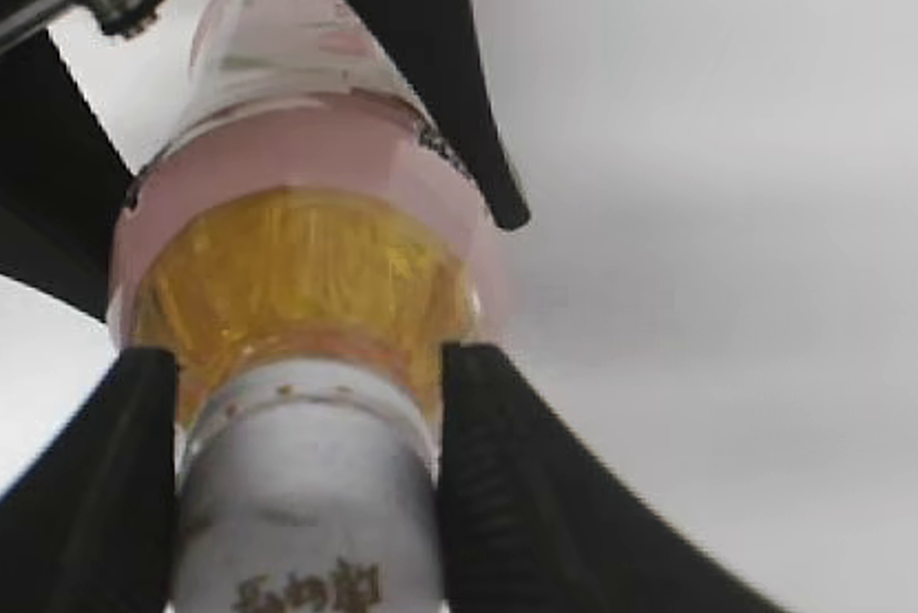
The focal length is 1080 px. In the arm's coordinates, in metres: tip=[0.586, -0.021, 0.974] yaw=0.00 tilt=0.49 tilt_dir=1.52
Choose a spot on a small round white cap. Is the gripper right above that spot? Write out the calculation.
Small round white cap: at (301, 543)
Where the gripper would land: (312, 430)
Error right in the image ≈ -0.002 m
Error up in the image ≈ -0.007 m
Image right, in the arm's axes = (cos(yaw), sin(yaw)) = (cos(0.00), sin(0.00)) = (1.000, 0.000)
Image up, in the arm's axes = (-sin(yaw), cos(yaw)) = (0.000, 1.000)
Move = error right · image right + error up · image up = -0.002 · (1.000, 0.000) + (-0.007) · (0.000, 1.000) = (-0.002, -0.007) m
Goal = tip + move = (0.586, -0.021) + (-0.002, -0.007) = (0.584, -0.028) m
Distance to move = √((-0.002)² + (-0.007)²) = 0.007 m
Lined up (within 0.02 m)? 0.007 < 0.02, so yes
